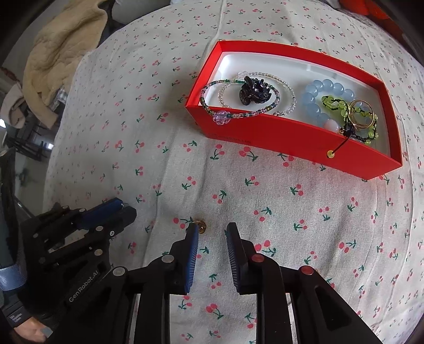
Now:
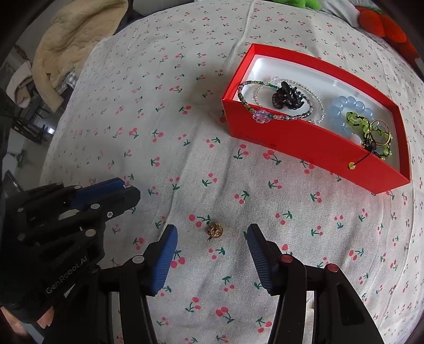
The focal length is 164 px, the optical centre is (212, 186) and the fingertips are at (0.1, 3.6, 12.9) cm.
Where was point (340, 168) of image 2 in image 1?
[322, 157]
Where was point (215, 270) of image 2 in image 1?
[201, 268]
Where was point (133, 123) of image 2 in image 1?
[118, 136]
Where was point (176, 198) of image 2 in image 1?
[160, 203]
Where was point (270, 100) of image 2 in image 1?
[237, 97]
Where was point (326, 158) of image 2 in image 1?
[303, 149]
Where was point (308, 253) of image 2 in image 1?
[293, 248]
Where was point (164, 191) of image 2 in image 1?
[149, 198]
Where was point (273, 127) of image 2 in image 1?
[244, 124]
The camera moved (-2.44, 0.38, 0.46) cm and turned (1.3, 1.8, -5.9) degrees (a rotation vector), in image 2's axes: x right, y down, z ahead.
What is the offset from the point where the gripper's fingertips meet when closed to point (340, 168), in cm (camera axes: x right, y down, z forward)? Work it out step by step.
Match in image 1: (322, 157)
Lens distortion: too large to triangulate
Depth ≈ 11.2 cm
Right of the camera ≈ 11.4 cm
Down from the camera ≈ -1.6 cm
Offset = (right, down, depth) - fingertips = (11.4, -1.6, 11.2) - (0.1, 3.6, 12.9) = (11.3, -5.2, -1.7) cm
Between the fingers? no
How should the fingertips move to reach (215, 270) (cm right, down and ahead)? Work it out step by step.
Match in image 1: (201, 268)
Lens distortion: too large to triangulate
Depth ≈ 12.7 cm
Right of the camera ≈ 0.2 cm
Down from the camera ≈ 7.2 cm
Offset = (right, down, depth) - fingertips = (0.2, 7.2, 12.7) - (0.1, 3.6, 12.9) = (0.1, 3.6, -0.2) cm
Between the fingers? no
